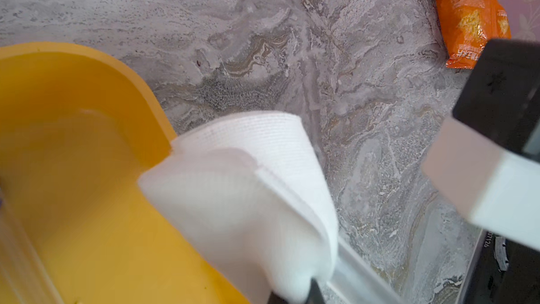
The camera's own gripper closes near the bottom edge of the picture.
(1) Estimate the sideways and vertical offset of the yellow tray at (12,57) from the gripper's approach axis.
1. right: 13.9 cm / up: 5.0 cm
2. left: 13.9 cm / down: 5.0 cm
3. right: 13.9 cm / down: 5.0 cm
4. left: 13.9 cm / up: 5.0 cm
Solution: 4.
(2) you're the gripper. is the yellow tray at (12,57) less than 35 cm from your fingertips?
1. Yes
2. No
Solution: 1.
